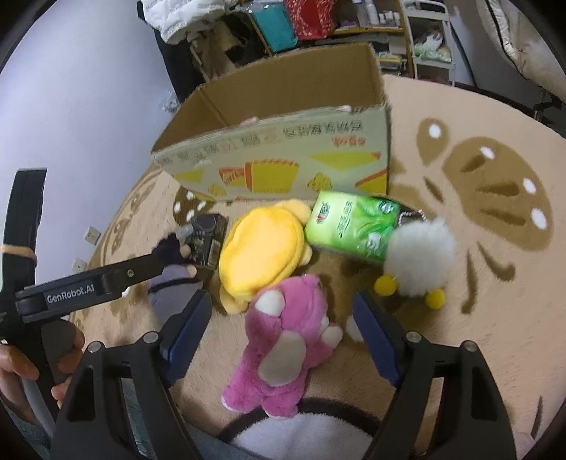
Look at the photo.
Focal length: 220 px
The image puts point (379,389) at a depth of 12.6 centimetres.
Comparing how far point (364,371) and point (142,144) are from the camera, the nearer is point (364,371).
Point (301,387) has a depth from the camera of 13.7 centimetres.
